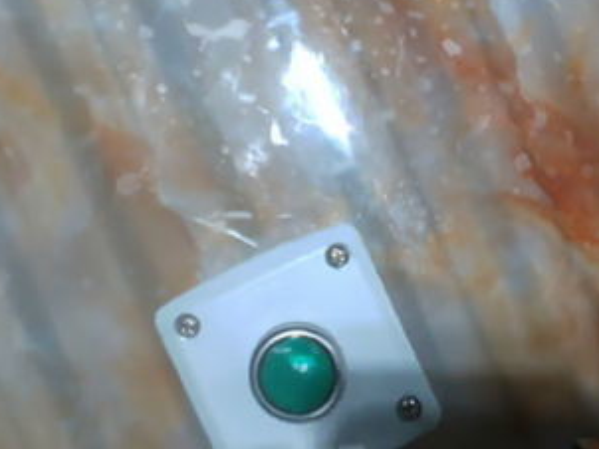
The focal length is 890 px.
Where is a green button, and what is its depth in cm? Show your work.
Pixel: (296, 372)
Edges: (269, 347), (327, 405)
Apparent size = √((327 − 269)² + (405 − 347)²) = 82 px
True size ≈ 2.5 cm
Depth = focal length × true size / apparent size = 890 × 2.5 / 82 = 27.1 cm
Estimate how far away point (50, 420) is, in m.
0.353
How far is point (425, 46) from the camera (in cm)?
35.0
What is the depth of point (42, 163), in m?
0.350
